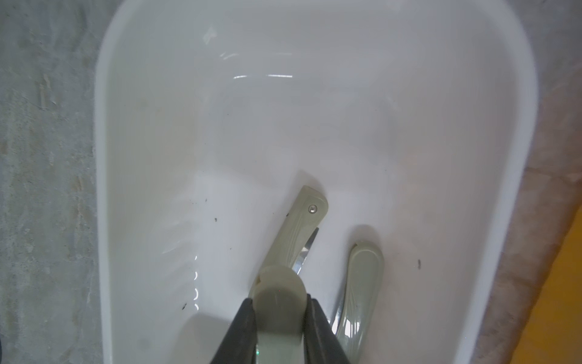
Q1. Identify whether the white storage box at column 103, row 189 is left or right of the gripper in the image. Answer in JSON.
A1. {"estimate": "left"}

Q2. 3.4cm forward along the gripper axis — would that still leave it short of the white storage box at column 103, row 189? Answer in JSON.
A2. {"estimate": false}

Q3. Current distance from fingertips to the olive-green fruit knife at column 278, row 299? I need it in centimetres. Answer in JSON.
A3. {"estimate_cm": 1.8}

